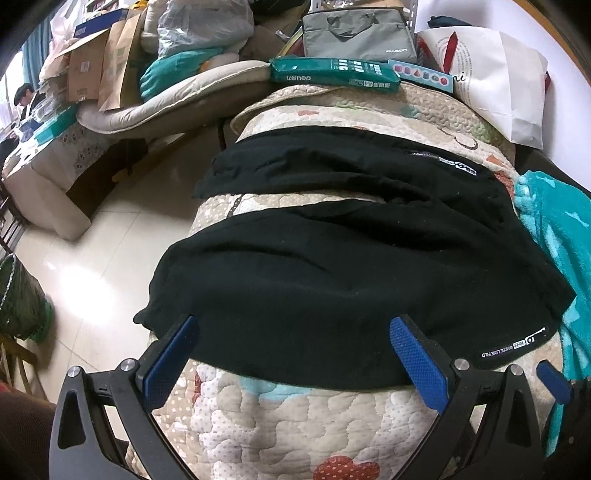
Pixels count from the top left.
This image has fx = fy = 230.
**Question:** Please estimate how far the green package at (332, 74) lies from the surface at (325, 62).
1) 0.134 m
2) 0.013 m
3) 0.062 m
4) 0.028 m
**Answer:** 3

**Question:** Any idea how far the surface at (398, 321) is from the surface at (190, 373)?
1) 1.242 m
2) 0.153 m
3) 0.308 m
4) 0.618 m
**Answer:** 2

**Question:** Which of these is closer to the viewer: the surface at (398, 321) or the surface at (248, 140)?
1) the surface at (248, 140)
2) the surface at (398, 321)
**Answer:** 2

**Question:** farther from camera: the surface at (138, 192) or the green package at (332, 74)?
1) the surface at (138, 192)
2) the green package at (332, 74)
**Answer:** 1

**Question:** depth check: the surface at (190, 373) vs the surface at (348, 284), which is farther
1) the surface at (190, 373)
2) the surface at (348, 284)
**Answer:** 2

